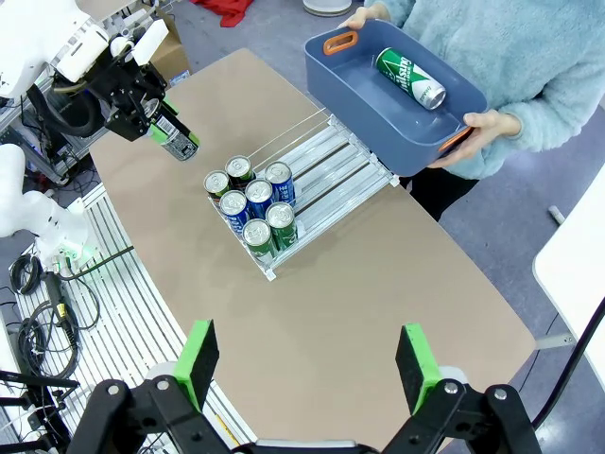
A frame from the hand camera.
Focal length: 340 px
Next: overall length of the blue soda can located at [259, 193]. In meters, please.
0.063
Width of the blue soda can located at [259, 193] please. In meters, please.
0.044
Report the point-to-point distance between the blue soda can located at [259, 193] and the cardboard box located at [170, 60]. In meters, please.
1.705
